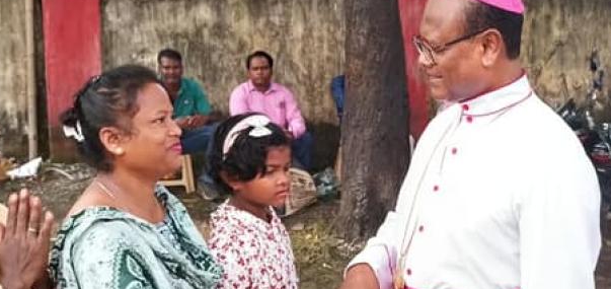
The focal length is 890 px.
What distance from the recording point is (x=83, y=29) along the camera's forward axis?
26.0ft

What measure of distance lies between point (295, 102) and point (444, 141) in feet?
17.6

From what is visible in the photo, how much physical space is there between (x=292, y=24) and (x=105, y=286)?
6293 millimetres

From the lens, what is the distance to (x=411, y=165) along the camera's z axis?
244 cm

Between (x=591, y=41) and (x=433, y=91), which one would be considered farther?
(x=591, y=41)

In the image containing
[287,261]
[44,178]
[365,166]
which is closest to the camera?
[287,261]

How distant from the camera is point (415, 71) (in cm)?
817

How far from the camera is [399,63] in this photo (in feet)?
19.9

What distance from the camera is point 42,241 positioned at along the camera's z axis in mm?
2104

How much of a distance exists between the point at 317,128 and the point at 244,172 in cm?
551

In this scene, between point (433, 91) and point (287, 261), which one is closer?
point (433, 91)

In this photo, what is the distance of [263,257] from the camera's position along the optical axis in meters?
2.65

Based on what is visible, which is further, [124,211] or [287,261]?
[287,261]

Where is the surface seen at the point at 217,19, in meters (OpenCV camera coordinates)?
(-0.79, -1.12, 8.05)

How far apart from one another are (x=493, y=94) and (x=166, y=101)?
2.66 feet

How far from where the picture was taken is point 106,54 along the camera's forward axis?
8.00 metres

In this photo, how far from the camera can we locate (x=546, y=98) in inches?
329

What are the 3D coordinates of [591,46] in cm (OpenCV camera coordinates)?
(271, -93, 834)

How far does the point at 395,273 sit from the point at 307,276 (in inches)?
130

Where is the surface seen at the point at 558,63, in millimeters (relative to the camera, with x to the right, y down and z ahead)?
(2402, -769, 8335)

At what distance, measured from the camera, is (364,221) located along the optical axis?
612 centimetres

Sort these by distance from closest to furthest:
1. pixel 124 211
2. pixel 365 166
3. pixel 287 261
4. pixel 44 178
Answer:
1. pixel 124 211
2. pixel 287 261
3. pixel 365 166
4. pixel 44 178

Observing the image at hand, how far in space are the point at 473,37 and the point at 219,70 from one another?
620 centimetres
